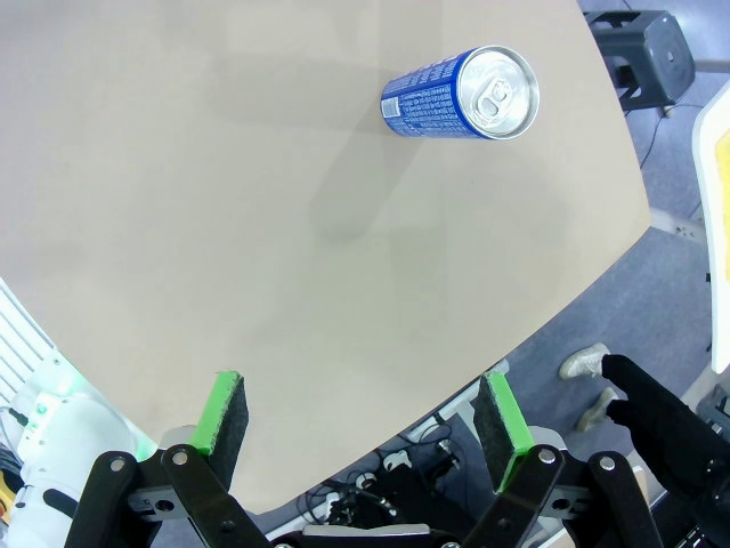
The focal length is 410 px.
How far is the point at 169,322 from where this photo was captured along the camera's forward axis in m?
0.32

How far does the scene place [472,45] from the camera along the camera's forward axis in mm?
307

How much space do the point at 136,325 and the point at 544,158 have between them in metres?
0.40

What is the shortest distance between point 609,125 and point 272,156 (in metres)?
0.35

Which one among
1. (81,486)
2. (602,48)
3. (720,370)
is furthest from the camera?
(602,48)

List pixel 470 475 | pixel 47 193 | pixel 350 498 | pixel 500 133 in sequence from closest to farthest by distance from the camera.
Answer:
pixel 500 133
pixel 47 193
pixel 350 498
pixel 470 475

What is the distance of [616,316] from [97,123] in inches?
79.85

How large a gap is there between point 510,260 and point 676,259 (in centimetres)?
200.2

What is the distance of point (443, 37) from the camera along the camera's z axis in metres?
0.30

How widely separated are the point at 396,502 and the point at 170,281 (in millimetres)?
1384

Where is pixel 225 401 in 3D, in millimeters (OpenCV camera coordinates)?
(-41, 34, 111)

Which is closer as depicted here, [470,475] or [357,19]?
[357,19]

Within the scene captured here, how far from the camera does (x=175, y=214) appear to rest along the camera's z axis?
0.961 feet

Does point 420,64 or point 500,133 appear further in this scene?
point 420,64

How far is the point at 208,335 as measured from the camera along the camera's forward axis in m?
0.33

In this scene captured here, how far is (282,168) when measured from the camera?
0.999 feet

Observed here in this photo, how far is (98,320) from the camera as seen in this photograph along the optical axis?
30.0 cm

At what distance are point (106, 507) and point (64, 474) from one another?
413 mm

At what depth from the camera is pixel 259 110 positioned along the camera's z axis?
0.934ft

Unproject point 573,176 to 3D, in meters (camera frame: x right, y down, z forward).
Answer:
(0.208, -0.107, 0.374)

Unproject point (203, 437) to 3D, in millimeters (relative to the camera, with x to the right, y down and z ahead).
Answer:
(-43, 40, 96)

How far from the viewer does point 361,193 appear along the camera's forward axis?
0.33 m
